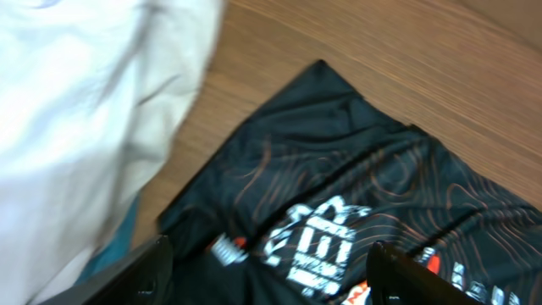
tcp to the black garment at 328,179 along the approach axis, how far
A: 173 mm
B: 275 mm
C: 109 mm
A
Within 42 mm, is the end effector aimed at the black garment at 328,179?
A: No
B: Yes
A
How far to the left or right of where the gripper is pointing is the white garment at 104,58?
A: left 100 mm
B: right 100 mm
A
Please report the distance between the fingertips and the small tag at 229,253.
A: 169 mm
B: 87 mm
A
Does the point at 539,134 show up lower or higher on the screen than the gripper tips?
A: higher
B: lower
A
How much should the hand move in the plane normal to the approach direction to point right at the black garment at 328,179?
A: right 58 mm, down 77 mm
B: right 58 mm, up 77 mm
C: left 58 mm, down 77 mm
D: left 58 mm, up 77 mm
A
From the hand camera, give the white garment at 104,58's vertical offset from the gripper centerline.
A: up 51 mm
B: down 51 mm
A
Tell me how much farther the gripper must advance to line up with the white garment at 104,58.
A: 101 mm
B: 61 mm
A
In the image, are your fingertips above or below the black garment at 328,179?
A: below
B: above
A
